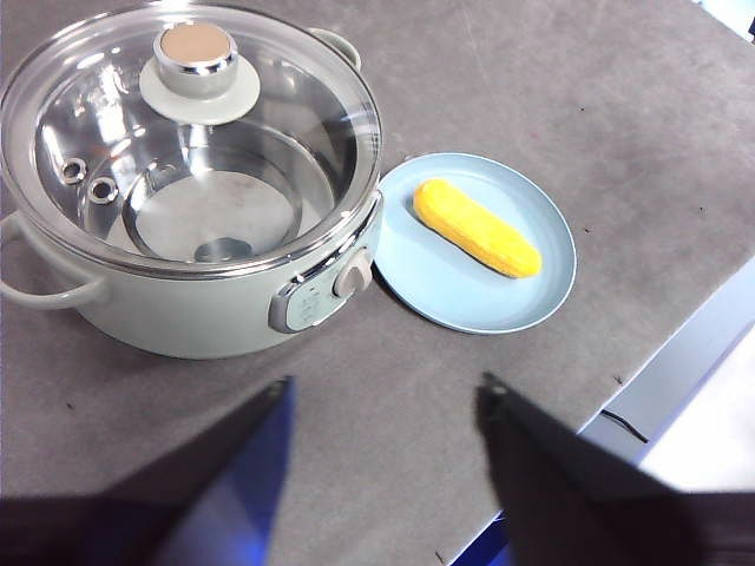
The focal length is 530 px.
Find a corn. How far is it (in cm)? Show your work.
Pixel: (476, 228)
Edge pixels: (416, 189), (537, 273)
Apparent size = √((537 − 416)² + (273 − 189)²) = 147 px
True size ≈ 13.6 cm
Depth = focal length × true size / apparent size = 530 × 13.6 / 147 = 49.0 cm
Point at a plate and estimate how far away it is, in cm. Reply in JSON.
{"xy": [438, 277], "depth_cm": 48.3}
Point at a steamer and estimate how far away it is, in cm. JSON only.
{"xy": [201, 302], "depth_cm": 32.0}
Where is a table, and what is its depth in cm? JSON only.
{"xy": [589, 106], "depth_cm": 64.8}
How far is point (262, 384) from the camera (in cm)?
41.5
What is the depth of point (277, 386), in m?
0.123
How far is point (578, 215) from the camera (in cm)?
55.7
